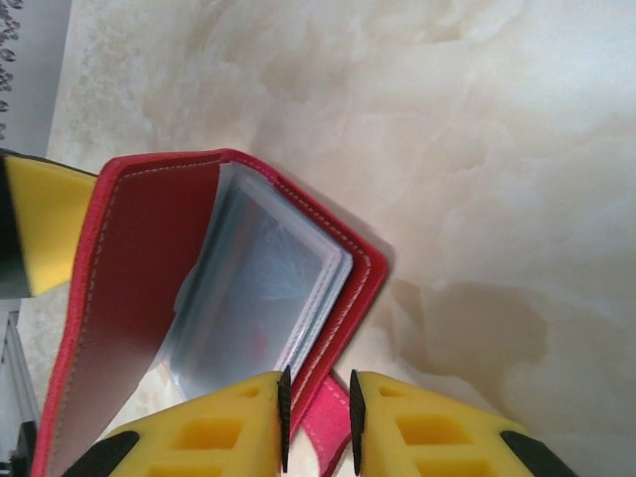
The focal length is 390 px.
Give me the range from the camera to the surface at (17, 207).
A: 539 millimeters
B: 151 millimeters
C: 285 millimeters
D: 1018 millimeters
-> B
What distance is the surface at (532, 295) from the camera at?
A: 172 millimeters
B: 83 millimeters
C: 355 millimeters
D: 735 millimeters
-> B
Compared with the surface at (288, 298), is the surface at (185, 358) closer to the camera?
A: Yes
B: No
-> B
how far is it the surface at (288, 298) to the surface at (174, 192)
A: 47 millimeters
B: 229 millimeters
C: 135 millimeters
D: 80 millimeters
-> A
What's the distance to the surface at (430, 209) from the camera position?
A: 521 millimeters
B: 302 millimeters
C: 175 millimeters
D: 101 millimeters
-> D
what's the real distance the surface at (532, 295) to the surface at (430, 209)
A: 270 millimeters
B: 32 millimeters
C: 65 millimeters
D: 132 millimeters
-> B
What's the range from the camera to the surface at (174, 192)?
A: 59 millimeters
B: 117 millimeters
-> B
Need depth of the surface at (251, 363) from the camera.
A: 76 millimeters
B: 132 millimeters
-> B
